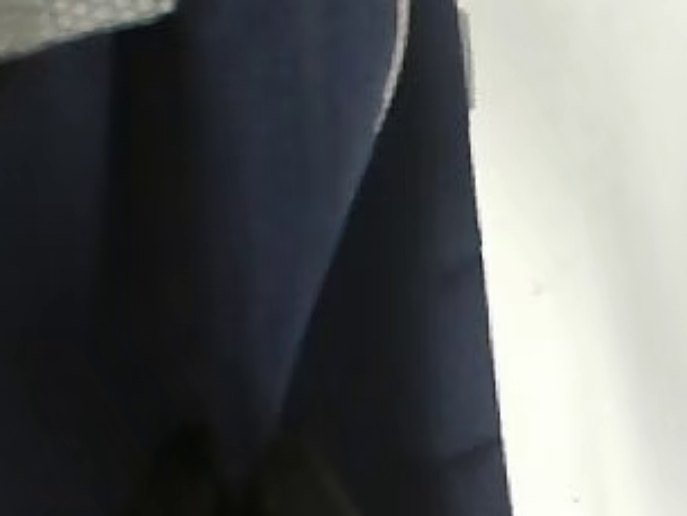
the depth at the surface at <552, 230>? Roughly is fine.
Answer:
50cm
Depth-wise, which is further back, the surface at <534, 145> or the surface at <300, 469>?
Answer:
the surface at <534, 145>
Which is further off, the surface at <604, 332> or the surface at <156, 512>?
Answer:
the surface at <604, 332>
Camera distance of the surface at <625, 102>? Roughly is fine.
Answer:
53cm
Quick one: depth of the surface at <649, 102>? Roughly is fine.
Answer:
54cm
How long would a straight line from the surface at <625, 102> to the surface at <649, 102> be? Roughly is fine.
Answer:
2cm
